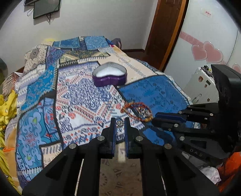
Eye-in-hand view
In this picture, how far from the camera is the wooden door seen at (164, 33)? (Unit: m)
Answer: 1.43m
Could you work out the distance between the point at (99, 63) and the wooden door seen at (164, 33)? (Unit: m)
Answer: 1.88m
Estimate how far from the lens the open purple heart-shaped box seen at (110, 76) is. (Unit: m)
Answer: 0.25m
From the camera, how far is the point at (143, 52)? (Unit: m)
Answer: 2.18m
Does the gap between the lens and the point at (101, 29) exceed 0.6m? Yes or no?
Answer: Yes
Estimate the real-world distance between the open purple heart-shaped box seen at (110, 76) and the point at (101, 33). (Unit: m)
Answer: 1.55m
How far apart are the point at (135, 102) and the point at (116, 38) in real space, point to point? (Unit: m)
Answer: 1.56m
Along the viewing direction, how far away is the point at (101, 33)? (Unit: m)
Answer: 1.33m
